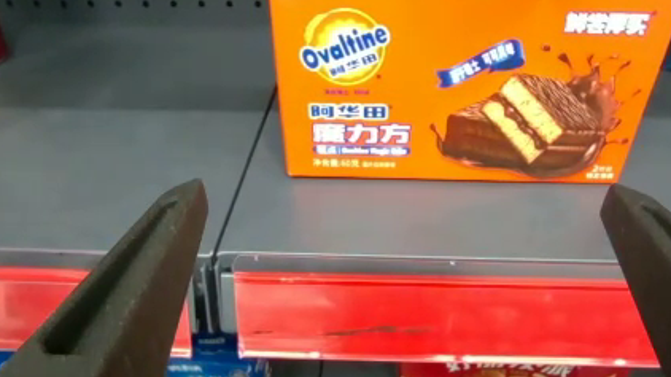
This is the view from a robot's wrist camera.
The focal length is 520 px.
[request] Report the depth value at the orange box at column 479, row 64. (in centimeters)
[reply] 23.6
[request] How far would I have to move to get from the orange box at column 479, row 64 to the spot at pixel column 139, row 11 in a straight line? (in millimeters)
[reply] 367
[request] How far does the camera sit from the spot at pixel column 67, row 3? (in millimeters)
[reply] 493
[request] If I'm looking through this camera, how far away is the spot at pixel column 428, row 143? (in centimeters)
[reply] 26.2
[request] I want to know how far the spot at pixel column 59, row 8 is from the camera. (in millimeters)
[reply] 496
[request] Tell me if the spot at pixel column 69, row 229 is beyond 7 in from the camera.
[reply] Yes.
